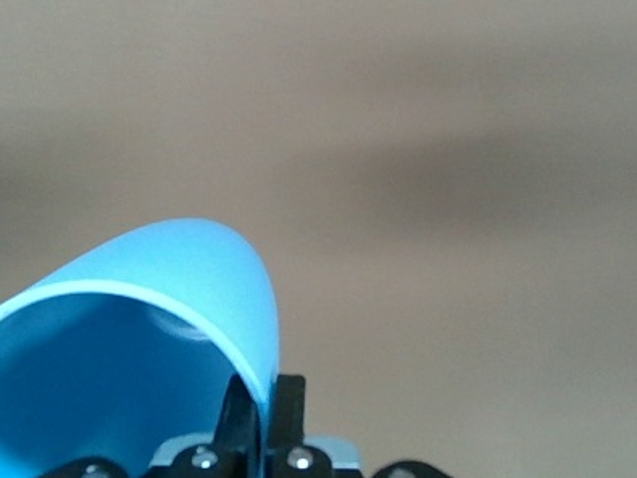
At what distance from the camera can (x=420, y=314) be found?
1.786ft

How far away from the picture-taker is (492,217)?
1.670 feet

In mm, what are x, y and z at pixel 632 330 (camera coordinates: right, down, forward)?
(278, 80, 560)

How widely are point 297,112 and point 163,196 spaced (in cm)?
12.5

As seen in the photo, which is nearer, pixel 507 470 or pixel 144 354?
pixel 144 354

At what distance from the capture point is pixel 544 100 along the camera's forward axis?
47.0cm

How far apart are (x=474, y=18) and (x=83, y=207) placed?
333 millimetres

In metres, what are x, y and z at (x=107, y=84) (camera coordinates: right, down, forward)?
(-0.156, -0.114, 0.452)

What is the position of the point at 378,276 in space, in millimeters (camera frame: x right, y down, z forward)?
(50, 31, 528)

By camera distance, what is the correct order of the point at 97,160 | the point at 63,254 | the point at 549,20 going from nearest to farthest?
the point at 549,20, the point at 97,160, the point at 63,254

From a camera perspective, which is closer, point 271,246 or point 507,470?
point 271,246

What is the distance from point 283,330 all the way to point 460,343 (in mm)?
156

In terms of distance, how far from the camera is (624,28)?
449 mm

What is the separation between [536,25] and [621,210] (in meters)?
0.173

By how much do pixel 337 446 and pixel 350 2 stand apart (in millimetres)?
365

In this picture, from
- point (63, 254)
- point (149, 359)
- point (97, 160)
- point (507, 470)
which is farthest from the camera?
point (507, 470)

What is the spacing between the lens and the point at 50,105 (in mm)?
457

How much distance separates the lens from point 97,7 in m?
0.428

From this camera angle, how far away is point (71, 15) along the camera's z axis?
43.0 cm

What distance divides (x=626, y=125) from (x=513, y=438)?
0.309 metres

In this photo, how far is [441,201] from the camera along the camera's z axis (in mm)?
501

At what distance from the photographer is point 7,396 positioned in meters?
0.178

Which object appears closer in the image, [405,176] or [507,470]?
[405,176]
